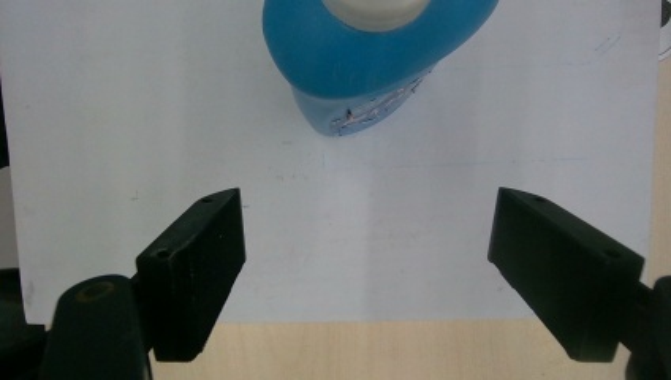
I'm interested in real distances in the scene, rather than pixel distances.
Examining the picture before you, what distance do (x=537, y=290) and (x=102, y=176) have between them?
0.978 ft

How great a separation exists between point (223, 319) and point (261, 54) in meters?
0.21

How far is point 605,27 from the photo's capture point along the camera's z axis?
0.25m

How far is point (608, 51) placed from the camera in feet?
0.82

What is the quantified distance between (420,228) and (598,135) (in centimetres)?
15.2

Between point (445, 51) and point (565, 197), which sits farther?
point (565, 197)

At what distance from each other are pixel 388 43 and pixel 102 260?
0.28 meters

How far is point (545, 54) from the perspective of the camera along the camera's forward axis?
252 millimetres

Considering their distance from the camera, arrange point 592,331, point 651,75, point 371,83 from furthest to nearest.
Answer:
point 651,75 → point 371,83 → point 592,331

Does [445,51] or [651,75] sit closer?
[445,51]

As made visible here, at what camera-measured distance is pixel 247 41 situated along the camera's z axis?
0.26 meters

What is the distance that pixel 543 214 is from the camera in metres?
0.08

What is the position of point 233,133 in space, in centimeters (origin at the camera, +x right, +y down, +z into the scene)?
(-7.7, -4.4, 26.4)

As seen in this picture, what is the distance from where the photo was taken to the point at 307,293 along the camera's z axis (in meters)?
0.27

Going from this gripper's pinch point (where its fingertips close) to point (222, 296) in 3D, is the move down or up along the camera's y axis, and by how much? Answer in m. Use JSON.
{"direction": "down", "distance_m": 0.018}

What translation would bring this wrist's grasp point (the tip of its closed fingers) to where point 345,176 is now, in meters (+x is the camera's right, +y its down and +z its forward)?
(0.000, -0.019, 0.153)

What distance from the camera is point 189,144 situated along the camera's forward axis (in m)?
0.27

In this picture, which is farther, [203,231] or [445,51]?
[445,51]

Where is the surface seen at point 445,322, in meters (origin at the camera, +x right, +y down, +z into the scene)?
(0.092, 0.108, 0.282)

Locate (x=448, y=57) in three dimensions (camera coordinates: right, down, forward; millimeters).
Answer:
(85, -99, 255)

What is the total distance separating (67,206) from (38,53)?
0.12 metres

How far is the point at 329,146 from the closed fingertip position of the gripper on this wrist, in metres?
0.16

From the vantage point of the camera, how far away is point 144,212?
269 mm

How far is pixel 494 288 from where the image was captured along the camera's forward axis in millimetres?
270

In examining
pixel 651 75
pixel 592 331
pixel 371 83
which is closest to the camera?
pixel 592 331

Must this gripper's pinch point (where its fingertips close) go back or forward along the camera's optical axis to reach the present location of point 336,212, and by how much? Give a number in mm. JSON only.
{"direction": "forward", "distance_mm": 156}

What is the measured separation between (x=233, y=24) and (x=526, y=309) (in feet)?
1.04
